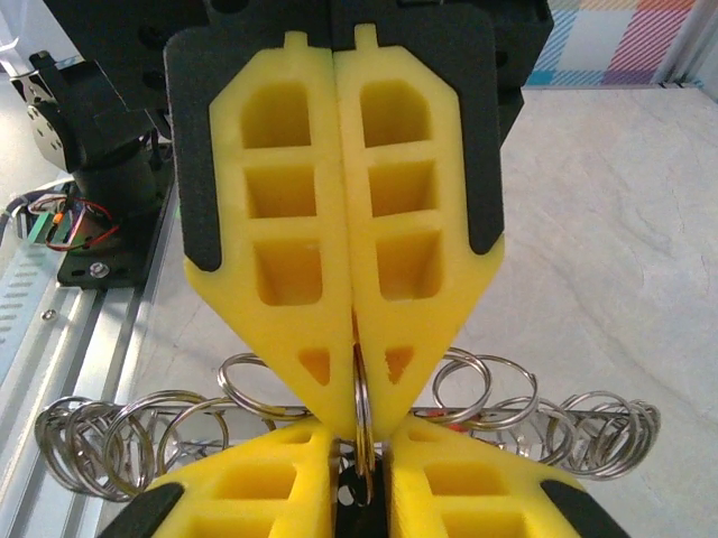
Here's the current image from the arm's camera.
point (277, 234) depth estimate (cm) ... 6.9
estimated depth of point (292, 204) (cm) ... 7.4
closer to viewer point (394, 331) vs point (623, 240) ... point (394, 331)
